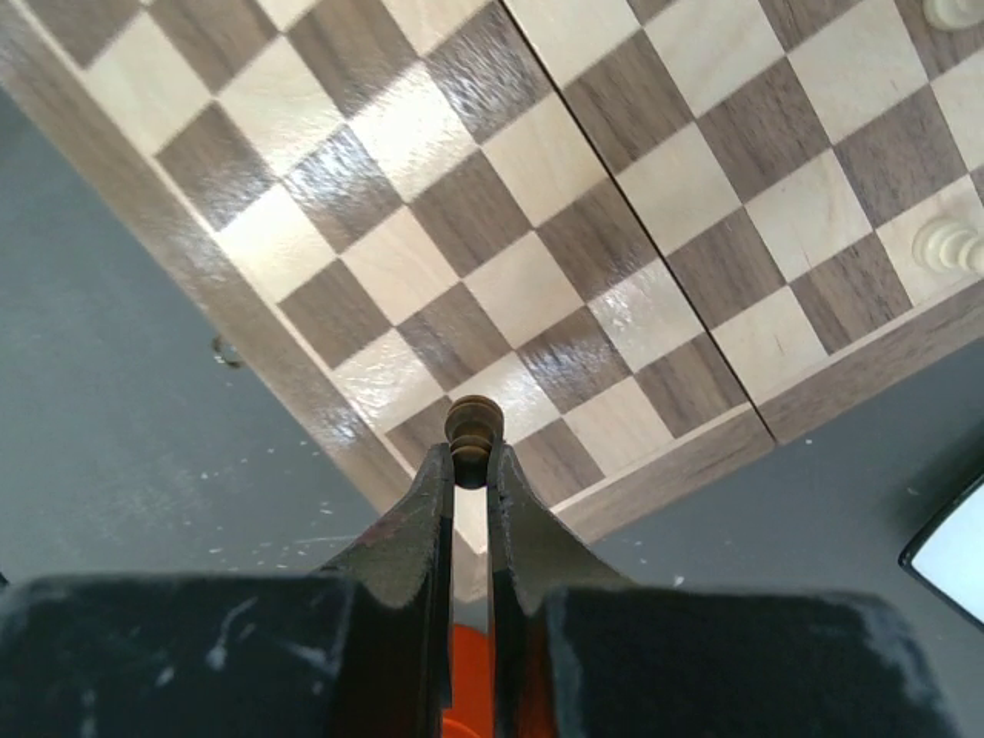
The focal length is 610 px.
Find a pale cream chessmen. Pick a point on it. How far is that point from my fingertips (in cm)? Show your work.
Where the fingertips would meet: pixel (476, 456), depth ≈ 14.9 cm
Pale cream chessmen: pixel (947, 245), depth ≈ 18.2 cm
Forward = object depth − fingertip depth = 18.2 − 14.9 = 3.3 cm
Right of the fingertips ≈ 14.3 cm
Down from the fingertips ≈ -5.9 cm
Distance = √(forward² + right² + down²) = √(3.3² + 14.3² + (-5.9)²) = 15.8 cm
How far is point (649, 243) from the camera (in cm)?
19.5
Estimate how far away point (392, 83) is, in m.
0.183
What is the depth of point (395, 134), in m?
0.188
